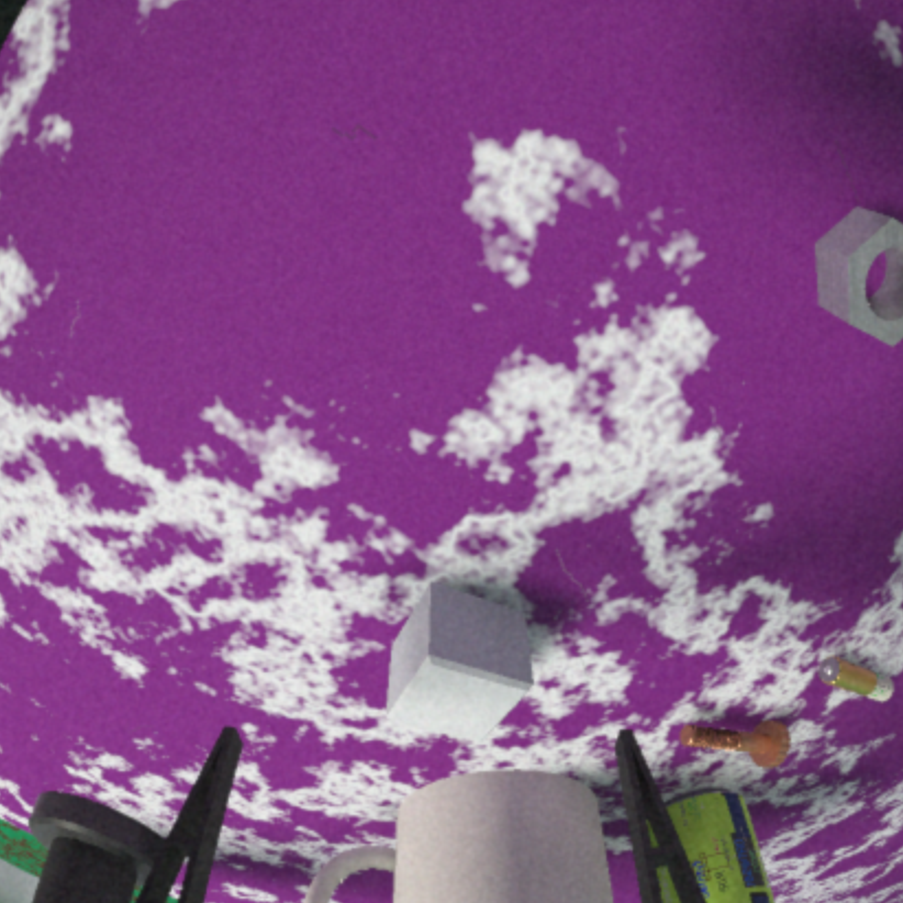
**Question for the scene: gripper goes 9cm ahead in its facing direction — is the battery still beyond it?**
nope

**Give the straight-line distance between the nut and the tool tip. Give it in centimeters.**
That's about 15.1cm.

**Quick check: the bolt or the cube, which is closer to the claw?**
Closest is the cube.

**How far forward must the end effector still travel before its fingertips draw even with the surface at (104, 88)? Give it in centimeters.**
Roughly 4.3cm ahead of the tips.

